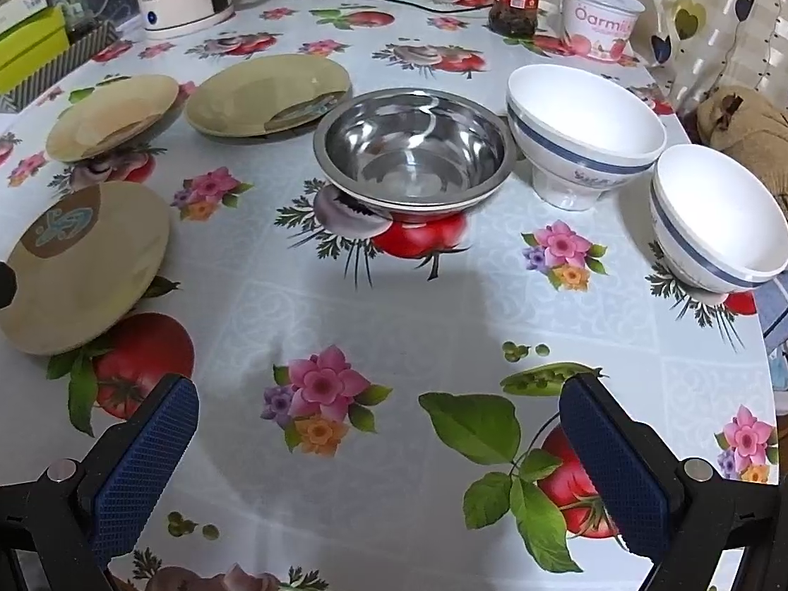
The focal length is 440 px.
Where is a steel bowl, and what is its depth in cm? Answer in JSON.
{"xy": [419, 153], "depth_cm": 30.9}
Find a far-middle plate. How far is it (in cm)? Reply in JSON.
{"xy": [267, 97], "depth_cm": 37.3}
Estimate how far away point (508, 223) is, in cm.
27.2
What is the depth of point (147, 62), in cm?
46.5
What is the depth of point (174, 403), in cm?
9.1
